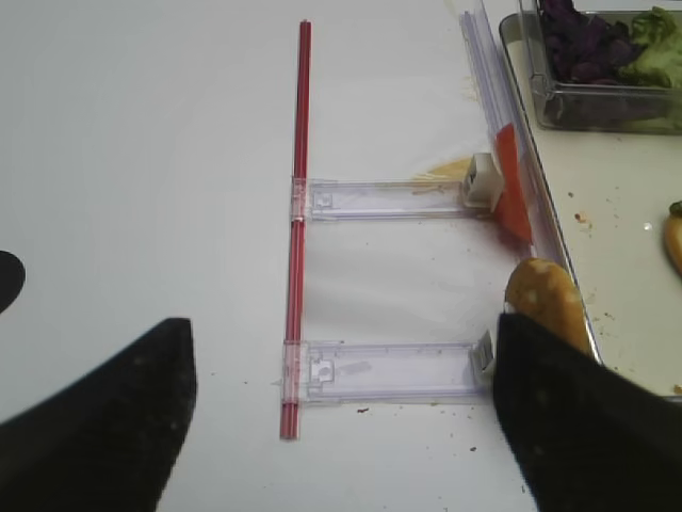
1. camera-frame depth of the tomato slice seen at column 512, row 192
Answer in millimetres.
358
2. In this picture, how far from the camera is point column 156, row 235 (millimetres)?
390
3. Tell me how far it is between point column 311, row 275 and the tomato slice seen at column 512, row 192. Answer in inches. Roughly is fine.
6
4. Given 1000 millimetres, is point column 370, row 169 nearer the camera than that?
Yes
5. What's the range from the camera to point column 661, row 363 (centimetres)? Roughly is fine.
33
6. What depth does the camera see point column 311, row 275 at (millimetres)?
370
